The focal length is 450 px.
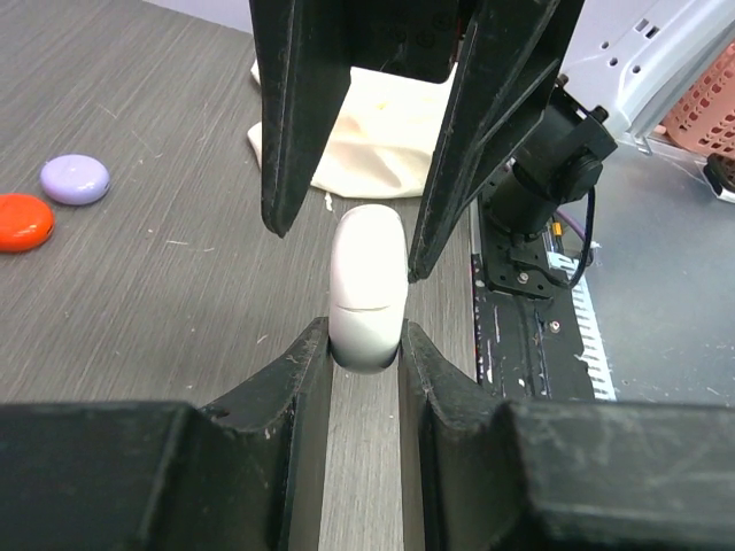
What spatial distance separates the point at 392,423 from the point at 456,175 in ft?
0.81

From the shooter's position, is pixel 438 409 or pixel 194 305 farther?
pixel 194 305

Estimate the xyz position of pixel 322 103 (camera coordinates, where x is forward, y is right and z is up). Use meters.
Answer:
(0.147, -0.015, 0.057)

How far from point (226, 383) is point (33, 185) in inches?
9.55

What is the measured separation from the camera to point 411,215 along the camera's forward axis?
1.529 ft

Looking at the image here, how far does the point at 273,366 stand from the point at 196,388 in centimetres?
23.5

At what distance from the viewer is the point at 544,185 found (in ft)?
1.33

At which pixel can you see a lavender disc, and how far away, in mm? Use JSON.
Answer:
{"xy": [75, 177], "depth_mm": 362}

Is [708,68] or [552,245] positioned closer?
[552,245]

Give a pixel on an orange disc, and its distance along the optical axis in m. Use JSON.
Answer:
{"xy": [23, 222], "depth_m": 0.327}

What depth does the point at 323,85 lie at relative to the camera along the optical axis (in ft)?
0.47

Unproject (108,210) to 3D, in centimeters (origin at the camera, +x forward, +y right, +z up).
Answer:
(37.6, -21.8, 5.6)

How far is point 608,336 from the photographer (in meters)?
0.43

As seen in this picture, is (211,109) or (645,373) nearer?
(645,373)

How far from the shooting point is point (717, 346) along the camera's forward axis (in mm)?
461

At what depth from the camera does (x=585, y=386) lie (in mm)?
388

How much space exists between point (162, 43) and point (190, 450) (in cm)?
63.0

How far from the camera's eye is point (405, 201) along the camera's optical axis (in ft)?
1.56

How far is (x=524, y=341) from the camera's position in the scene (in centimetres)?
40.2
